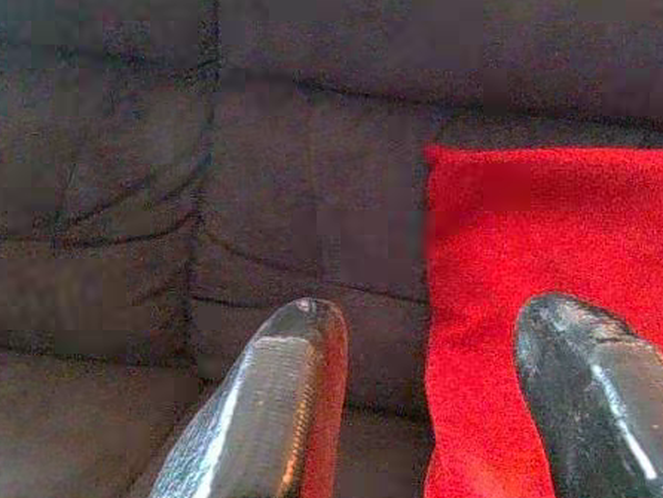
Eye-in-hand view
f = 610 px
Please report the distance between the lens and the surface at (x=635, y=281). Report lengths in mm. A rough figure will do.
Maybe 433 mm.

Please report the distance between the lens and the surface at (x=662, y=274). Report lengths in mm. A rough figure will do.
Maybe 428 mm.

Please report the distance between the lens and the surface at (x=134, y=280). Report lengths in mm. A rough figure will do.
Maybe 610 mm.

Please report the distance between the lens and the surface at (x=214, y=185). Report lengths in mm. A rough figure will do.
Maybe 593 mm.

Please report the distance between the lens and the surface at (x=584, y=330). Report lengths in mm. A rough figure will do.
Maybe 74 mm.

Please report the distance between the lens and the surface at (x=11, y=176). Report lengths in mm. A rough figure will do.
Maybe 600 mm.

